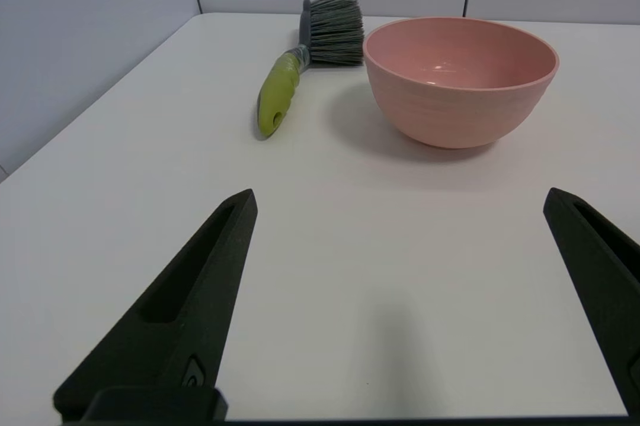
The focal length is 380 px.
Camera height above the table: 180 millimetres
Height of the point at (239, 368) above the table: 0 millimetres
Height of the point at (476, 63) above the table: 41 millimetres
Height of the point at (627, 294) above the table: 112 millimetres
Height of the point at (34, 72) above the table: 45 millimetres
